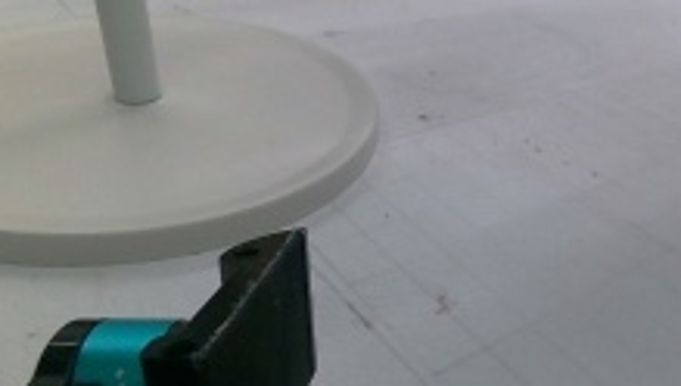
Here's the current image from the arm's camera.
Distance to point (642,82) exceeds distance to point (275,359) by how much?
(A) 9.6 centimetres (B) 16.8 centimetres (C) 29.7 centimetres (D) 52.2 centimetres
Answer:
(C) 29.7 centimetres
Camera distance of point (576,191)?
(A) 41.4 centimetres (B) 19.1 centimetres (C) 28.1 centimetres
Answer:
(C) 28.1 centimetres
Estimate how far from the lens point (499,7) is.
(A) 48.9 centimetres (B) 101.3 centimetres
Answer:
(A) 48.9 centimetres
